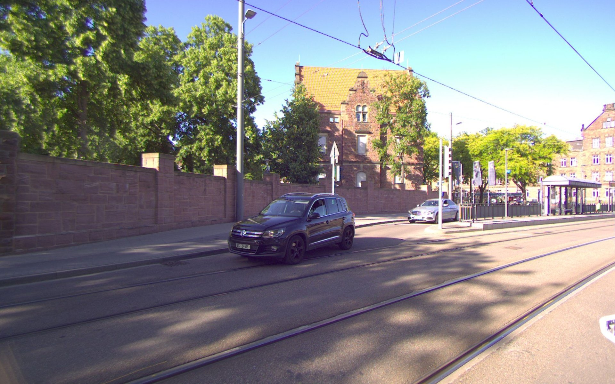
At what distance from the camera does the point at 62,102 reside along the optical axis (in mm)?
15595

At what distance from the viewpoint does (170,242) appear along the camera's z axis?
9.01 m

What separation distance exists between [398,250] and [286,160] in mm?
16216

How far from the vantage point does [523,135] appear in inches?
1972

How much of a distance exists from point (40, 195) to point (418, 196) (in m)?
29.7

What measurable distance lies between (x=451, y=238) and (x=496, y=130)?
44838 millimetres

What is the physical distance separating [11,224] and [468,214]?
57.9 feet

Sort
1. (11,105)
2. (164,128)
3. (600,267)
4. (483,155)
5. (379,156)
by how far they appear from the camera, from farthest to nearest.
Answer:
(483,155) → (379,156) → (164,128) → (11,105) → (600,267)

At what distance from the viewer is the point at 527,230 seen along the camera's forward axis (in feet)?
47.3

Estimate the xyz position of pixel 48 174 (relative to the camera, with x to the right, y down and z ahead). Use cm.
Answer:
(-667, -48, 804)

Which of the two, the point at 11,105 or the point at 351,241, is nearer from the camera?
the point at 351,241

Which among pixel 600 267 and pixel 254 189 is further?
pixel 254 189

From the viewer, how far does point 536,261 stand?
7464mm

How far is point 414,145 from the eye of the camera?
142 ft

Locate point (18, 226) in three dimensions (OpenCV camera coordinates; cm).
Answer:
(-689, 74, 746)

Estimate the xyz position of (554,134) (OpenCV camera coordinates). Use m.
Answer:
(36.27, -8.49, 46.70)

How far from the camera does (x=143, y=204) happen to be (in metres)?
10.8

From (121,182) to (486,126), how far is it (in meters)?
59.7

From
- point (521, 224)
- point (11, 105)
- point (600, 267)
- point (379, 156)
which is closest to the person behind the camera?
point (600, 267)

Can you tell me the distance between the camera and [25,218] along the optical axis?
7.55 metres

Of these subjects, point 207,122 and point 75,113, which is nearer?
point 75,113

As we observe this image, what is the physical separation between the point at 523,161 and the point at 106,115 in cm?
5045

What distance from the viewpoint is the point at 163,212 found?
37.4 feet
